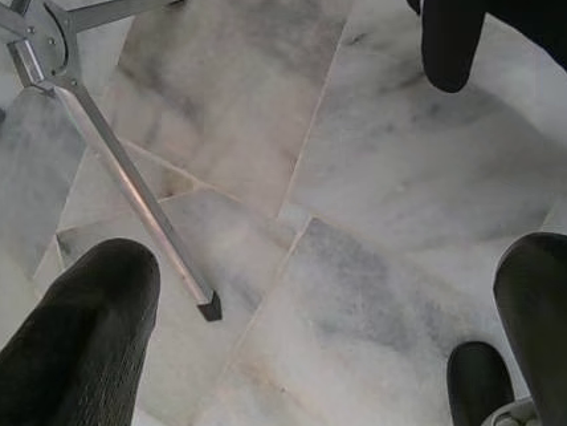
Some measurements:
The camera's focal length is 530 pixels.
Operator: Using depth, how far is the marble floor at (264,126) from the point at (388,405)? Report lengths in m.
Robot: 0.380 m.
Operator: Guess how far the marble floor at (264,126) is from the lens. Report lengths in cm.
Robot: 69.8 cm.
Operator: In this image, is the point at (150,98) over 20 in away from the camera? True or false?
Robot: True.
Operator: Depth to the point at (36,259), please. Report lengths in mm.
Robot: 753 mm.
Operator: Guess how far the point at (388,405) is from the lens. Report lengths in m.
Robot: 0.610 m.
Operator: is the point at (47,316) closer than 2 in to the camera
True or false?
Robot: False.
